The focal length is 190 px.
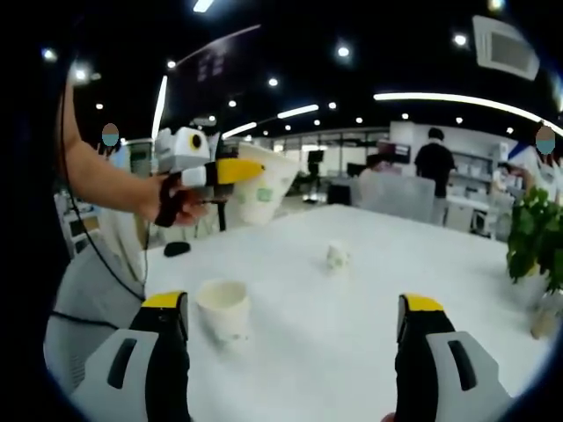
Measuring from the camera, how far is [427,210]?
2.909 ft

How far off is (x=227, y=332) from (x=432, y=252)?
0.68 meters

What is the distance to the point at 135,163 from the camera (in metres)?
4.54

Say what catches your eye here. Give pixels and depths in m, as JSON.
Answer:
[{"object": "table", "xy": [352, 334], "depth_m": 0.254}]

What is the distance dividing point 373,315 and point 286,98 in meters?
4.85

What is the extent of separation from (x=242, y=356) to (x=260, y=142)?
6273 mm

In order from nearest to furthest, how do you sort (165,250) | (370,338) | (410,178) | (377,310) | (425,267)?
(370,338), (377,310), (425,267), (165,250), (410,178)

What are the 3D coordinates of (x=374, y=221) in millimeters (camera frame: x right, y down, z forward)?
(448, 38, 928)

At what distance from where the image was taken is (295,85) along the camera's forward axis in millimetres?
3334

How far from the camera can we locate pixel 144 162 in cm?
476.2

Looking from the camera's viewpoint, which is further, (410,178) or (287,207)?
(287,207)

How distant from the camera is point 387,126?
4.58 metres

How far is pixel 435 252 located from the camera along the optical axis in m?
0.52

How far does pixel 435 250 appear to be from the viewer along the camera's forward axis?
0.54 meters

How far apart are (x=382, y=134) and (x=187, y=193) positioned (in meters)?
5.97

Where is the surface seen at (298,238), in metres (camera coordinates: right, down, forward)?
(0.030, 0.092, 0.688)

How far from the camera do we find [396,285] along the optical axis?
1.241 feet

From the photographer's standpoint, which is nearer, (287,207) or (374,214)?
(374,214)
